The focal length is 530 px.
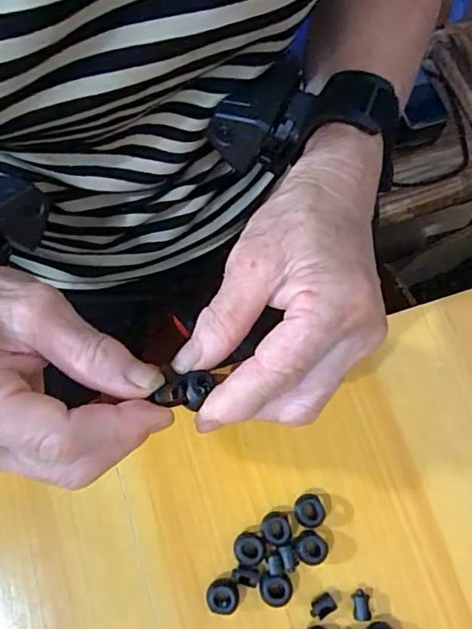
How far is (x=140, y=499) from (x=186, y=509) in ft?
0.090

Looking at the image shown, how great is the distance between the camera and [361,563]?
0.307m

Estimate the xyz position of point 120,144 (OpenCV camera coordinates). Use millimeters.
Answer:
(-65, -96, 299)

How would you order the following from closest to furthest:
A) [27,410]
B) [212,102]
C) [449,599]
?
1. [27,410]
2. [212,102]
3. [449,599]

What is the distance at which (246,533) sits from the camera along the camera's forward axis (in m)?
0.306

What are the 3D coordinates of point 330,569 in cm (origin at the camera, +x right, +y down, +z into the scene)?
(5.3, 14.3, 30.6)

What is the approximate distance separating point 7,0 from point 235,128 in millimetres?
118

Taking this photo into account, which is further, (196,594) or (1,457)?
(196,594)

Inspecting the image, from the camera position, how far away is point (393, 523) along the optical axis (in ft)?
1.026

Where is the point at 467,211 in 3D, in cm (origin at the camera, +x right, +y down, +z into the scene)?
(28.7, -12.8, 66.9)

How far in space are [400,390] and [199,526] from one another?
0.145 metres

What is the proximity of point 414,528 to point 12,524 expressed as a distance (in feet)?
0.761

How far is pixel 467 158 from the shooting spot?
0.674 metres

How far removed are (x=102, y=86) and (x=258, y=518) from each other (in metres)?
0.242

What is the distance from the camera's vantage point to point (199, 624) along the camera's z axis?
0.977 ft

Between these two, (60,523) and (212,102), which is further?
(60,523)

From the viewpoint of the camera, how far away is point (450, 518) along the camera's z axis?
1.030 ft

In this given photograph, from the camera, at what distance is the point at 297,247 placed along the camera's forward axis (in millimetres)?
218

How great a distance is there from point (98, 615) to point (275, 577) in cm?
10.2

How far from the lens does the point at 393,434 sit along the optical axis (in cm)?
32.5

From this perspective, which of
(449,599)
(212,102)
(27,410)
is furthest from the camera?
(449,599)

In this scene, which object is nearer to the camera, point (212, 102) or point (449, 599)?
point (212, 102)

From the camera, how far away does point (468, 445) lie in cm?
32.5
